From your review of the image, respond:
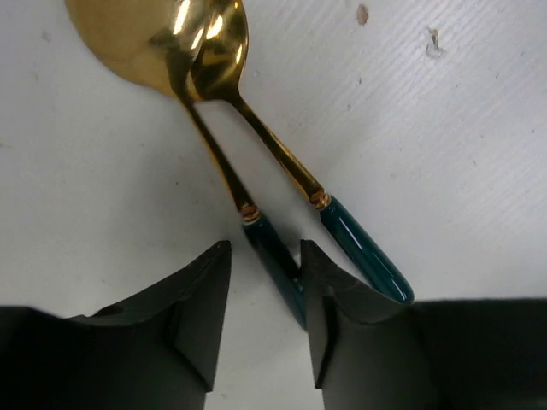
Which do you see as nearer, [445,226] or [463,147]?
[463,147]

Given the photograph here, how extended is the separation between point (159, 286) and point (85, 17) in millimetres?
81

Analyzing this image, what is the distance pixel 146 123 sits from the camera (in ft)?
0.382

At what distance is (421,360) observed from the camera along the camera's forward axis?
0.033 meters

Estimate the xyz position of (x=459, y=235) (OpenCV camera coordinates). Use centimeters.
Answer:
(8.7, 1.2, 15.8)

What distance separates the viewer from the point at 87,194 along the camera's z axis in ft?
0.423

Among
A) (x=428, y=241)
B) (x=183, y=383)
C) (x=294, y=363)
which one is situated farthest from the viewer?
(x=294, y=363)

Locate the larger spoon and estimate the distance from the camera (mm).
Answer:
[128, 35], 99 mm

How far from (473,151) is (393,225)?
1.74 inches

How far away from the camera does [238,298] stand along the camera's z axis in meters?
0.167

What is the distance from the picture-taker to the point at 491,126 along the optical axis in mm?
130

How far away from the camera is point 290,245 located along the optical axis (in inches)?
5.98

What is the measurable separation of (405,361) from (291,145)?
0.323 ft

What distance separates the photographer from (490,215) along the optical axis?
0.504 feet

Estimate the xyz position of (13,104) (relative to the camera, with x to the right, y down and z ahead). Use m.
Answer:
(-0.087, -0.035, 0.109)

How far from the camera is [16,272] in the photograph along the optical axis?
14.6cm

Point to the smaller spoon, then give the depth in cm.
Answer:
[218,47], 10.3 cm

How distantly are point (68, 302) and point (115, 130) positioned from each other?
94 millimetres

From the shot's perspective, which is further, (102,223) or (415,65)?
(102,223)
